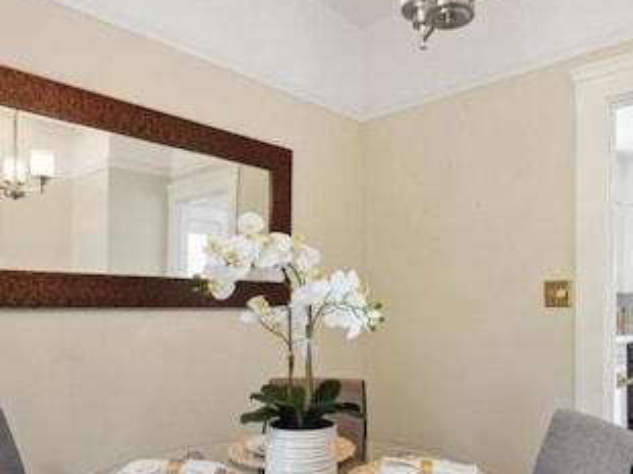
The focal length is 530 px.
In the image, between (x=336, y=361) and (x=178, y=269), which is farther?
(x=336, y=361)

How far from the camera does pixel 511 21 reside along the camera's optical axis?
244cm

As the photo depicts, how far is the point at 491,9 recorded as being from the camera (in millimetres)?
2522

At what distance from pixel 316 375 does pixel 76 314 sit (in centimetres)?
118

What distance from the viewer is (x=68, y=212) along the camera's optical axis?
6.29 feet

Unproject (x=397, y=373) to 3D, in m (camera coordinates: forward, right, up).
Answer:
(2.69, 0.44, -0.73)

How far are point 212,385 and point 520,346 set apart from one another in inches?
53.2

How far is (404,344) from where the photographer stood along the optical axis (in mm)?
2685

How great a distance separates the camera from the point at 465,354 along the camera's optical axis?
7.94 ft

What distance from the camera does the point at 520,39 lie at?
94.6 inches

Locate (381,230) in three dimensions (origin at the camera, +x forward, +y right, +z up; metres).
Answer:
(2.87, 0.37, 0.01)

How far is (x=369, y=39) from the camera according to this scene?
308 cm

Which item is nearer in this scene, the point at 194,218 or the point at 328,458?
the point at 328,458

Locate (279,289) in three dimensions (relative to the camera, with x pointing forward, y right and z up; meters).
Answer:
(2.47, -0.16, -0.26)

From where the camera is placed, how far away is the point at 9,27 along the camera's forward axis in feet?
6.19

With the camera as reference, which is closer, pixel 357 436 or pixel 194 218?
pixel 357 436

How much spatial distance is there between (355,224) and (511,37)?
1165 mm

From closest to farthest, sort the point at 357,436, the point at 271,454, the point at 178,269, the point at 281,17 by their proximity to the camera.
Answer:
the point at 271,454 < the point at 357,436 < the point at 178,269 < the point at 281,17

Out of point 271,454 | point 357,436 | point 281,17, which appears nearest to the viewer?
point 271,454

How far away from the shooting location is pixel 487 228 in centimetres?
241

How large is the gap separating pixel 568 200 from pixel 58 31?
1997 millimetres

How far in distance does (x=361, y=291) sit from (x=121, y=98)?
1379 millimetres

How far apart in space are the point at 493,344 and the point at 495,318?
0.12m
